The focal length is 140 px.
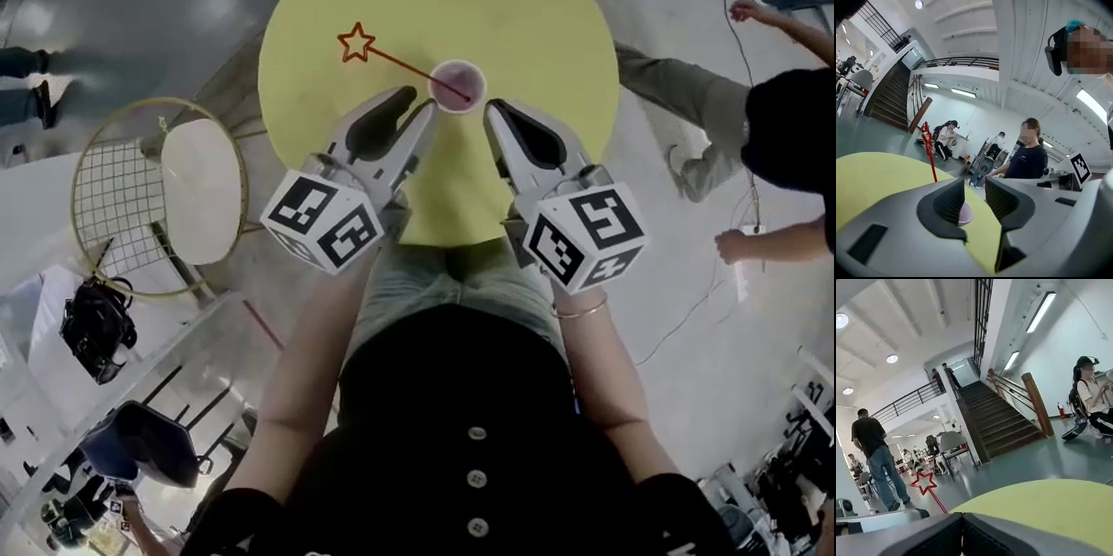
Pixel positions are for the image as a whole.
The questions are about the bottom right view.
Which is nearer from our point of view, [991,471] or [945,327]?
[991,471]

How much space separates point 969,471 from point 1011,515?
82.61 inches

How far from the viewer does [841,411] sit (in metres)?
5.545

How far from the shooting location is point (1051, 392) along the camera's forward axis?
3.806 metres

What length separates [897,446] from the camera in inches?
253.88

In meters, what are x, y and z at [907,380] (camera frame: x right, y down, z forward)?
(-3.286, -1.952, 6.540)

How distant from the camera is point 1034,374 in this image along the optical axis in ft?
13.908

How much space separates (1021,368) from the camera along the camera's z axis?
15.974ft

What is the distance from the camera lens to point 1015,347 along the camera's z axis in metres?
4.160

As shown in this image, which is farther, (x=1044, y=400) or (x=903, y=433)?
(x=903, y=433)

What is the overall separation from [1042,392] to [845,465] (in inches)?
188.66

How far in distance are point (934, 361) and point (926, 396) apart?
1.996 metres

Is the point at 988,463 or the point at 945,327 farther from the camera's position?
the point at 945,327

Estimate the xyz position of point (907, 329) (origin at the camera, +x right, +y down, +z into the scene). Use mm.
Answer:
(-3062, -4362, 5848)

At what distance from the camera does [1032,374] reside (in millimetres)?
4381

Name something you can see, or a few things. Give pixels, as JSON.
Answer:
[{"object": "star", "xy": [923, 481]}]

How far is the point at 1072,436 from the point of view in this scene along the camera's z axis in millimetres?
1772

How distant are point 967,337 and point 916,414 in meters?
4.642
